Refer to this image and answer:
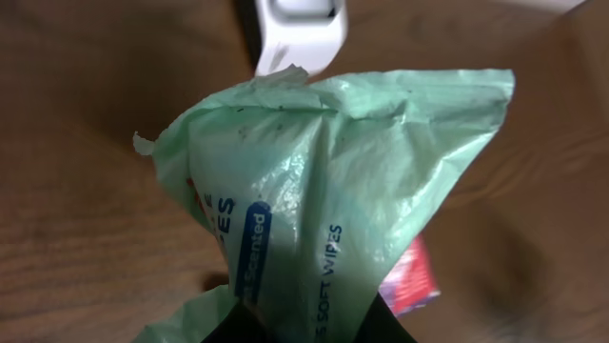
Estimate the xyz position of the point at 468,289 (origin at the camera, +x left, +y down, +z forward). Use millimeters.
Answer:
(-198, 143, 376)

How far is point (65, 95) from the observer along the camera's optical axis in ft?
0.757

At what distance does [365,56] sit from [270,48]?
0.530ft

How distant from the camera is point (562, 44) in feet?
2.188

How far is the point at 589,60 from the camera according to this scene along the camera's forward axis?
71.3cm

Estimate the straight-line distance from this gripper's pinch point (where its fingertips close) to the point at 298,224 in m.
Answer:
0.031

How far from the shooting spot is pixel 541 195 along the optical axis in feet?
1.623

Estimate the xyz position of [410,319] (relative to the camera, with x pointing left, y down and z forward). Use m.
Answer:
(-0.110, 0.157, 0.329)

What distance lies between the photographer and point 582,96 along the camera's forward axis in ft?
2.142

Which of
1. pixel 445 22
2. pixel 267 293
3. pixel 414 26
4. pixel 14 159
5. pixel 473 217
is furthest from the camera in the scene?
pixel 445 22

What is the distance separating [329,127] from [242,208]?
29mm

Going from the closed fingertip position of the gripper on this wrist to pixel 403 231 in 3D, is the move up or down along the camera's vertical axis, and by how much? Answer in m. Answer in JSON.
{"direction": "up", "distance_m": 0.020}

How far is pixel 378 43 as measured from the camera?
0.399m

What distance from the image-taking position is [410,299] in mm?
265

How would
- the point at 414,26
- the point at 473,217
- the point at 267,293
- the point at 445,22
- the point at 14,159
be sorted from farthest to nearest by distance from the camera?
the point at 445,22 → the point at 414,26 → the point at 473,217 → the point at 14,159 → the point at 267,293

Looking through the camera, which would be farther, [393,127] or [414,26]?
[414,26]

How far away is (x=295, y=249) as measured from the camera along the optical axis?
72 mm

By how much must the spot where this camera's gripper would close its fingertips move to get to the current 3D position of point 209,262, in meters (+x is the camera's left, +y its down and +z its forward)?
(0.079, 0.040, 0.158)

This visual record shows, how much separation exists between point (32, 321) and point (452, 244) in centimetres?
40.0

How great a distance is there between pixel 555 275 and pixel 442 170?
54.0 centimetres

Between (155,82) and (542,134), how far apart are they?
0.612m

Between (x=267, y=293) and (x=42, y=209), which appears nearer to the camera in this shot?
(x=267, y=293)

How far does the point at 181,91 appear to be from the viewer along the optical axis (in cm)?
27.1

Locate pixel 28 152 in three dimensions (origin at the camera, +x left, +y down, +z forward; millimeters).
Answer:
(195, -14, 214)

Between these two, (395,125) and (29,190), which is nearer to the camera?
(395,125)

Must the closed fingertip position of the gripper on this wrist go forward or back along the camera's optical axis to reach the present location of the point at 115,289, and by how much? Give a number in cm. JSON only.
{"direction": "forward", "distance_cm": 12.5}

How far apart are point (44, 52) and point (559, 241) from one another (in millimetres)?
684
